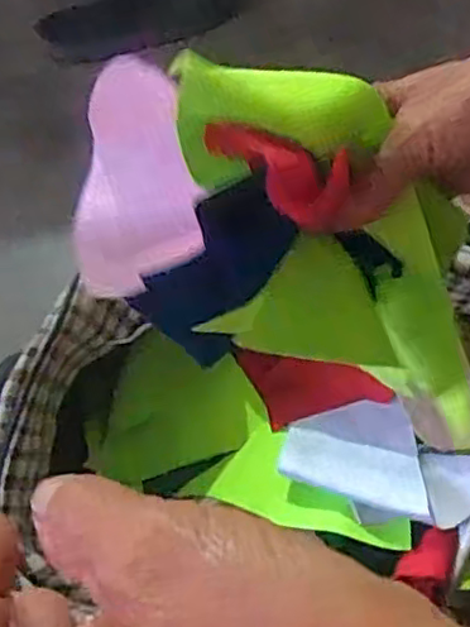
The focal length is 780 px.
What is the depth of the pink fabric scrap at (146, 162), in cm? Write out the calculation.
Edges: (136, 56), (128, 297)
Actual size ≈ 11.4 cm
Size in pixels = √((136 − 128)² + (297 − 56)²) = 241 px
Distance = focal length × actual size ÷ size in pixels = 780 × 11.4 ÷ 241 = 36.9 cm
